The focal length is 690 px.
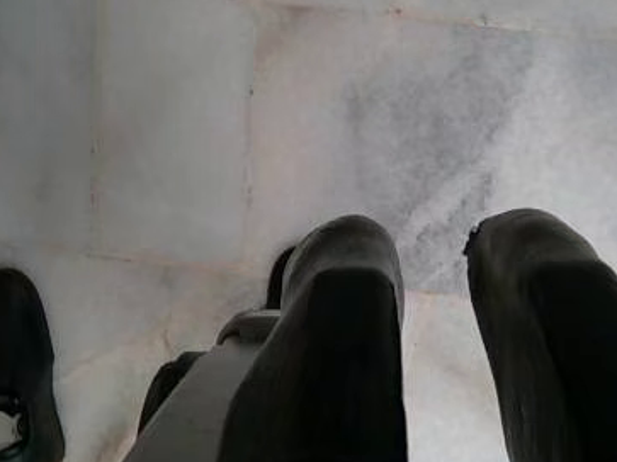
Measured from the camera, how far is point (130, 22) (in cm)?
63.6

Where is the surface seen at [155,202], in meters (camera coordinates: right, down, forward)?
(-0.144, -0.027, 0.658)

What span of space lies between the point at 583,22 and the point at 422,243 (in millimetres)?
255

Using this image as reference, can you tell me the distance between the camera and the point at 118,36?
0.638 m

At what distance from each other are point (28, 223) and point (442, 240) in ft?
1.291

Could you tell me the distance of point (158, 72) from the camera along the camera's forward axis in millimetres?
638

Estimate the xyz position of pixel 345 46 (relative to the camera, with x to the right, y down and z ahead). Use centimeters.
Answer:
(3.5, -17.1, 62.6)

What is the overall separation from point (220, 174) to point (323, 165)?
98 mm

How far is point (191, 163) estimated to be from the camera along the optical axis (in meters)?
0.650

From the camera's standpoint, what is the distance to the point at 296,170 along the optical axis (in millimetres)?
647

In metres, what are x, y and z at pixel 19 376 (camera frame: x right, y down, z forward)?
(-0.261, 0.131, 0.646)

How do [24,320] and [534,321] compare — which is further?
[24,320]

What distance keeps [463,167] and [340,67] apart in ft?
0.488

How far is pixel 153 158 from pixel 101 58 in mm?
106

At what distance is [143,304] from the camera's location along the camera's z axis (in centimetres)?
67.0

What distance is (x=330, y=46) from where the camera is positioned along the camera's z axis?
627 millimetres

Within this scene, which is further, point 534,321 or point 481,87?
point 481,87

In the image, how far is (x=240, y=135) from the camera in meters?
0.645

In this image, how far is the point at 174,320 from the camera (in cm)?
67.0

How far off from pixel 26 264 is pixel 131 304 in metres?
0.108

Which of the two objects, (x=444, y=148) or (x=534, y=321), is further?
(x=444, y=148)
